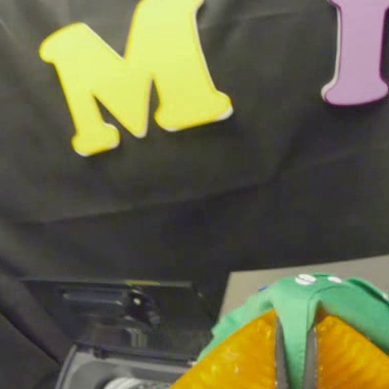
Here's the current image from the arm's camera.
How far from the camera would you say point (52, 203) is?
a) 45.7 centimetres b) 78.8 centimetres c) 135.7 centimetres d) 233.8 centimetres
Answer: b) 78.8 centimetres
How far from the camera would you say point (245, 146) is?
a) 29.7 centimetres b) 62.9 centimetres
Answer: b) 62.9 centimetres
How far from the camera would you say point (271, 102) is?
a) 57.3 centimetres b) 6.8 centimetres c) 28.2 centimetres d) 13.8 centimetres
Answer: a) 57.3 centimetres
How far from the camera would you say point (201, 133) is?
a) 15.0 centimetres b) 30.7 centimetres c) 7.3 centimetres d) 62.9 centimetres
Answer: d) 62.9 centimetres
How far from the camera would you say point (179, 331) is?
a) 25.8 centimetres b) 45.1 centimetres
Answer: b) 45.1 centimetres
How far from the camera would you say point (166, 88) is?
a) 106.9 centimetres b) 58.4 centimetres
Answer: b) 58.4 centimetres
